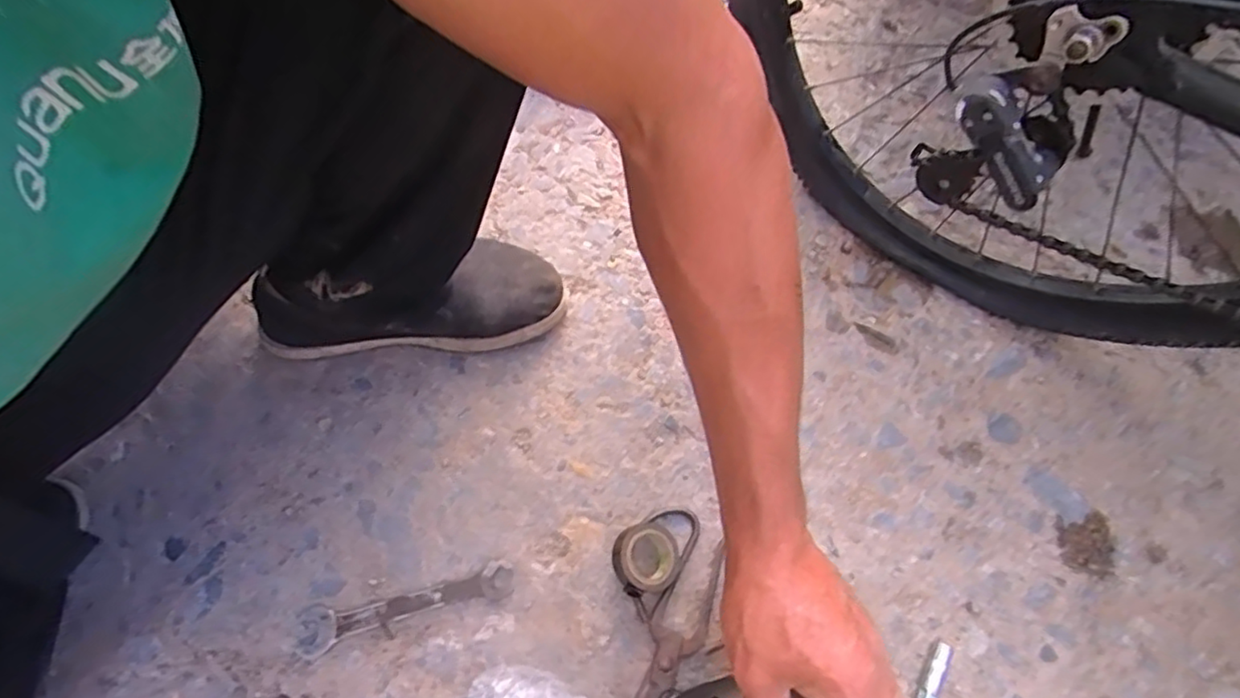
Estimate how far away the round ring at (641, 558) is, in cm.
49.6
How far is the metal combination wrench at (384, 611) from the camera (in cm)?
48.7
